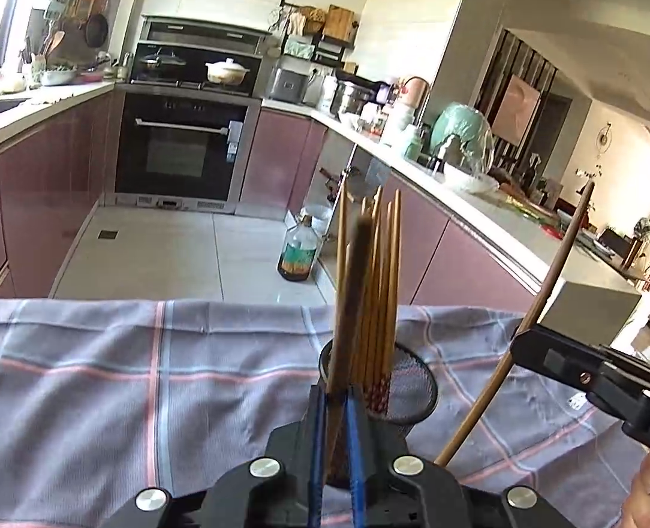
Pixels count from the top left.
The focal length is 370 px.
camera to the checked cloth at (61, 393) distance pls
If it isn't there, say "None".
0.24 m
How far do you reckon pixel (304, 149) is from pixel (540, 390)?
2.10 m
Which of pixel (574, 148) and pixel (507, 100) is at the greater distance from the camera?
pixel (574, 148)
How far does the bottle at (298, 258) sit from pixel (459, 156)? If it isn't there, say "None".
0.92 m
